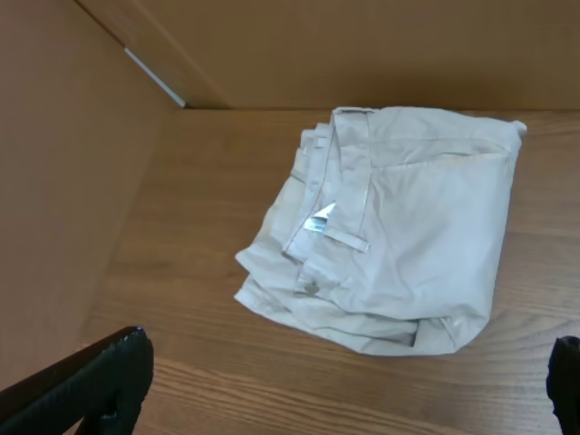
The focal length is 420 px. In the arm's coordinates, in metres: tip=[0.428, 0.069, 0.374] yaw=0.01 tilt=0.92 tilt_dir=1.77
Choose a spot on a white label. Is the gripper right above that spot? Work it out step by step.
White label: at (314, 223)
Going straight down, the gripper lands at: (438, 393)
Error right in the image ≈ -0.123 m
Error up in the image ≈ 0.176 m
Image right, in the arm's axes = (cos(yaw), sin(yaw)) = (cos(0.01), sin(0.01)) = (1.000, 0.010)
Image up, in the arm's axes = (-sin(yaw), cos(yaw)) = (-0.010, 1.000)
Move = error right * image right + error up * image up = -0.123 * (1.000, 0.010) + 0.176 * (-0.010, 1.000) = (-0.125, 0.175) m
Target = tip + move = (0.428, 0.069) + (-0.125, 0.175) = (0.303, 0.244) m
Length of the move = sqrt((-0.125)^2 + 0.175^2) = 0.215 m
Lined up (within 0.02 m)? 0.215 >= 0.02, so no
